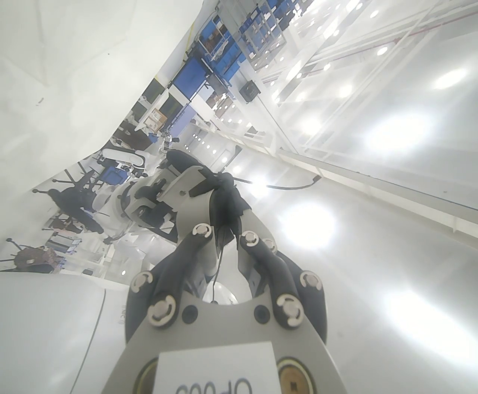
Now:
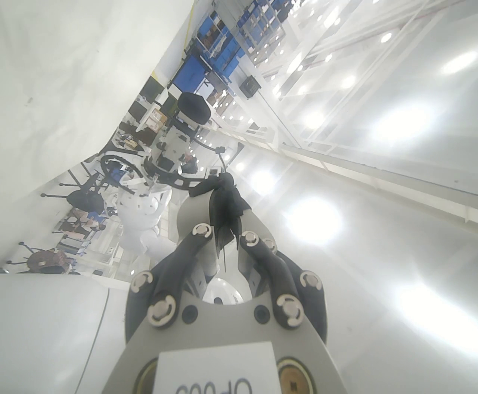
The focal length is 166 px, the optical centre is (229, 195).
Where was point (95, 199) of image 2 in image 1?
[88, 197]
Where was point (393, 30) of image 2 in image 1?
[389, 44]
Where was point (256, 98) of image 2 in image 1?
[255, 103]
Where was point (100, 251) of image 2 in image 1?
[91, 250]
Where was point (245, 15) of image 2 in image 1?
[247, 21]
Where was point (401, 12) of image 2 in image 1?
[397, 27]
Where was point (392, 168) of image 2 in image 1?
[385, 176]
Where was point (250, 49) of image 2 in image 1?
[251, 54]
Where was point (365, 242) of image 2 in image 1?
[357, 248]
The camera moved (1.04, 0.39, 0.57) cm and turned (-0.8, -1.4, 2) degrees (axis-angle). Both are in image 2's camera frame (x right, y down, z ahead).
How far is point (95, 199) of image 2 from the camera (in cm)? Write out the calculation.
In image 1: (88, 197)
Lens distortion: small
Without the rotation = (88, 197) rotated by (0.8, 1.4, -2) degrees = (95, 199)
Shift in x = 95 - 95 = 0 px, too small to triangulate
Estimated depth ≈ 281.5 cm
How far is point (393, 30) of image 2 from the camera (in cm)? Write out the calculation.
In image 1: (389, 44)
Lens distortion: small
Without the rotation = (389, 44) rotated by (0.8, 1.4, -2) degrees = (394, 30)
Shift in x = 394 - 393 = 1 px, too small to triangulate
Estimated depth ≈ 369.0 cm
